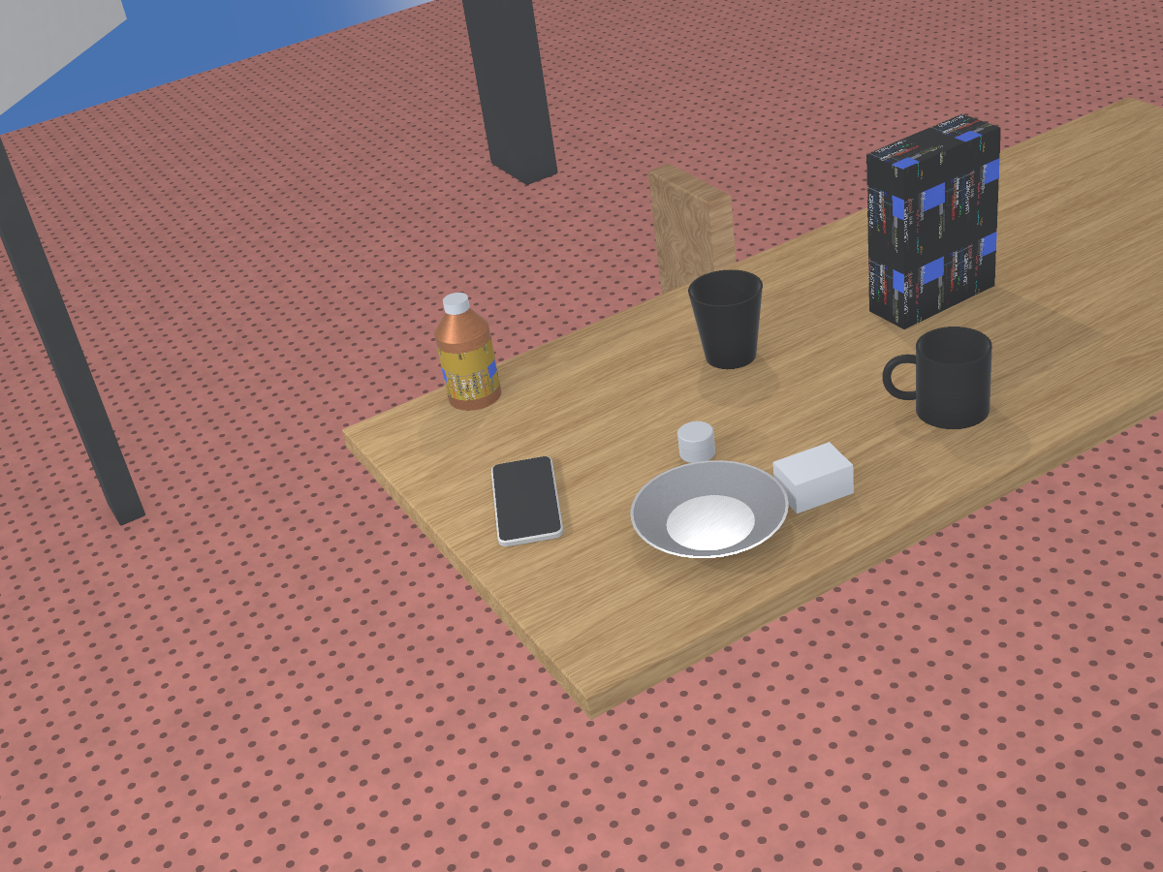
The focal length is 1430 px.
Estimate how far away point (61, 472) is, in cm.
347.5
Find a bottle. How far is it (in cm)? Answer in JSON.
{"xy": [466, 356], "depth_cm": 169.2}
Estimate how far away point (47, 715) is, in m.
2.767
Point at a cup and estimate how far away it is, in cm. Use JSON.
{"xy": [731, 323], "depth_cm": 168.7}
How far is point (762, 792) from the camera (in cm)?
238.3
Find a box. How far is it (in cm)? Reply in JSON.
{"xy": [932, 219], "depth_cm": 169.8}
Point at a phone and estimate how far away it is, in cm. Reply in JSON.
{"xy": [526, 501], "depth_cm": 155.6}
